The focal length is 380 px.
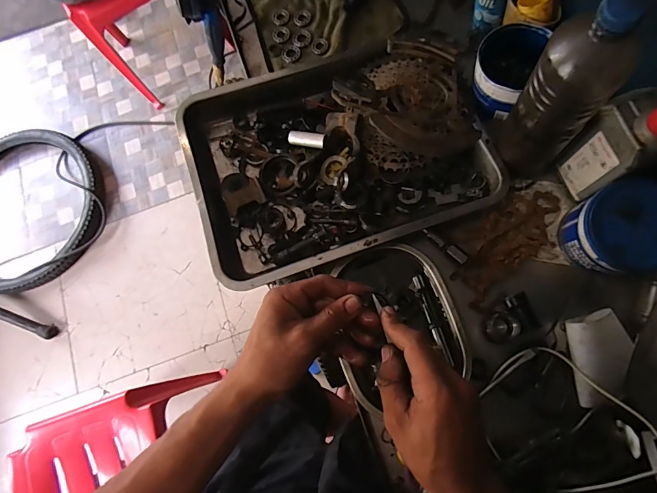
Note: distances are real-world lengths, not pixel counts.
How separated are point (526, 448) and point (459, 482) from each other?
196 millimetres

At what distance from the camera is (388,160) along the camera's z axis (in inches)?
20.66

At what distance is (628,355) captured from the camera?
430 millimetres

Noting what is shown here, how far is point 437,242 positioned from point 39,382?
1.625m

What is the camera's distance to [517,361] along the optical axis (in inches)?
18.15

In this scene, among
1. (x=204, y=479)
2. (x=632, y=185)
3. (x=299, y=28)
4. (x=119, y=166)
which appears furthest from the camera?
(x=119, y=166)

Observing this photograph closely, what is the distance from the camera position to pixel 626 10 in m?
0.261

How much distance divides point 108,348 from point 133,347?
88 mm

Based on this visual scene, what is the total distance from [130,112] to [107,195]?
393 millimetres

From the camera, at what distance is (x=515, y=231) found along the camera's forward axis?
1.669ft

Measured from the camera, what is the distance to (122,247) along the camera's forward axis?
1577 millimetres

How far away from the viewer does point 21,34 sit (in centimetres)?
189.1

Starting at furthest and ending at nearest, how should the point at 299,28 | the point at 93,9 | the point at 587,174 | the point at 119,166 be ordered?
the point at 119,166, the point at 93,9, the point at 299,28, the point at 587,174

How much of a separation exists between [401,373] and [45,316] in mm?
1677

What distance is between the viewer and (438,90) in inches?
20.10

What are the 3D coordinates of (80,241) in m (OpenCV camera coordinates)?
(-0.948, -0.019, 1.544)

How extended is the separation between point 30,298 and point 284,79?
1.528m

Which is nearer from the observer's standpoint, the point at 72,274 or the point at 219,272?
the point at 219,272

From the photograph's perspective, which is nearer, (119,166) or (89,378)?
(89,378)

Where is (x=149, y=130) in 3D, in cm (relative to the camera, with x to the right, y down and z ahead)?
(-74.3, -48.7, 166.0)

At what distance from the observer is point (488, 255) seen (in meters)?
0.503

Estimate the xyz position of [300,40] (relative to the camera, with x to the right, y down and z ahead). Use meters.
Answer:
(-0.043, -0.333, 0.624)

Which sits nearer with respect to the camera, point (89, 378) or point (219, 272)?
point (219, 272)
